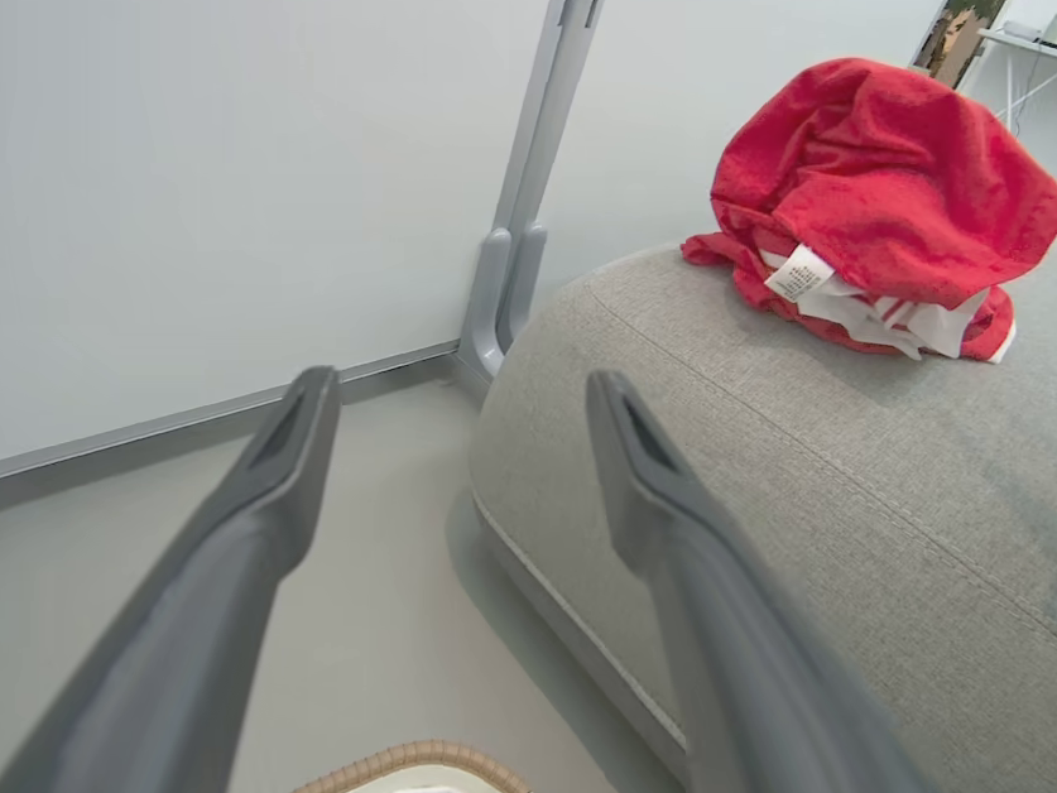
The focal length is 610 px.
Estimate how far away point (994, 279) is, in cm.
30.7
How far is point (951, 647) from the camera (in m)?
0.282
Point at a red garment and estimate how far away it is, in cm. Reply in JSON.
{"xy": [878, 171], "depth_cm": 34.8}
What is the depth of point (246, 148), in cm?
50.2
